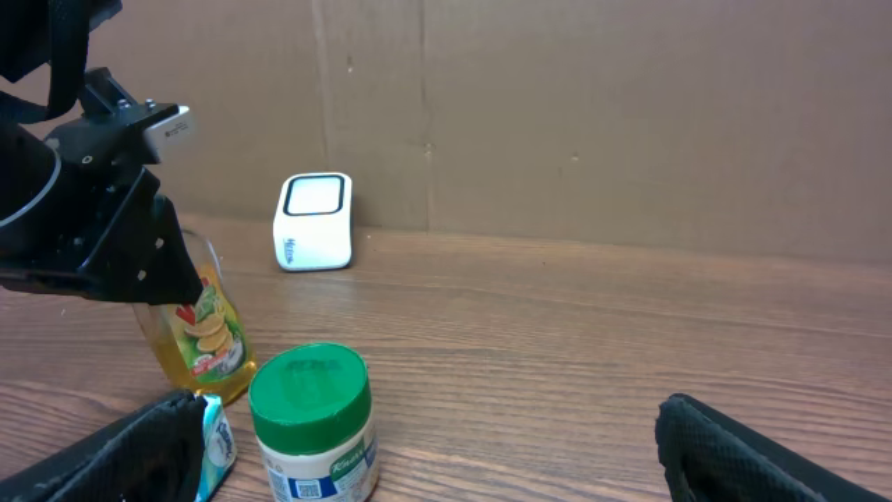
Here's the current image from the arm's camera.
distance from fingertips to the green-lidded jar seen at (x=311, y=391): 0.17 m
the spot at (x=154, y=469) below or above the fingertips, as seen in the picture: Below
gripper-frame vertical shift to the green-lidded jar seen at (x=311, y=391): Down: 0.10 m
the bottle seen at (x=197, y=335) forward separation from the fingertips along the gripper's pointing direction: 0.19 m
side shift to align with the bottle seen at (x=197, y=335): Left: 0.17 m
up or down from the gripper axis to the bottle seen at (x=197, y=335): Down
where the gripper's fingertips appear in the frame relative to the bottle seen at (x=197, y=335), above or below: Below
